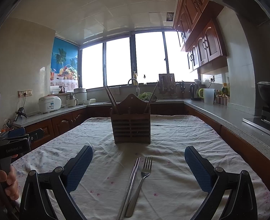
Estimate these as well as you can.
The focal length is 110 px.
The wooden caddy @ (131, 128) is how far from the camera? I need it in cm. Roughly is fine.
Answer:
40
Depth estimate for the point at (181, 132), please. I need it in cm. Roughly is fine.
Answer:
46
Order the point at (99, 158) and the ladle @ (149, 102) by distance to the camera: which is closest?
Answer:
point at (99, 158)
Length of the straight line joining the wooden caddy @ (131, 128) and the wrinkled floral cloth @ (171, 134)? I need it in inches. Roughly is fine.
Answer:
7
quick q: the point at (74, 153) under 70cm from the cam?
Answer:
yes
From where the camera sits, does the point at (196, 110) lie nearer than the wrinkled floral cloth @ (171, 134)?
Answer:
no
